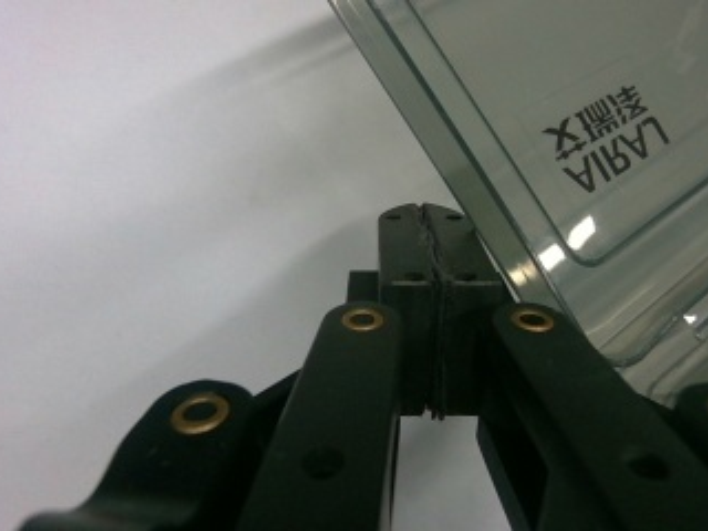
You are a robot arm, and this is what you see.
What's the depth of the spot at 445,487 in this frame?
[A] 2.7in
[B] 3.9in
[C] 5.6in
[B]
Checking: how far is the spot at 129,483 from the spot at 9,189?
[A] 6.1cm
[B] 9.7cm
[B]
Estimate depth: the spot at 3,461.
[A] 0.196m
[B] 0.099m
[B]
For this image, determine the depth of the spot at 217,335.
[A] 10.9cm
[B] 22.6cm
[A]
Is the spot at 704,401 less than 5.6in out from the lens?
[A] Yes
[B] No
[A]
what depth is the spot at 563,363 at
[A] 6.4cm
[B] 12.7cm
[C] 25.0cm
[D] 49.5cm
[A]
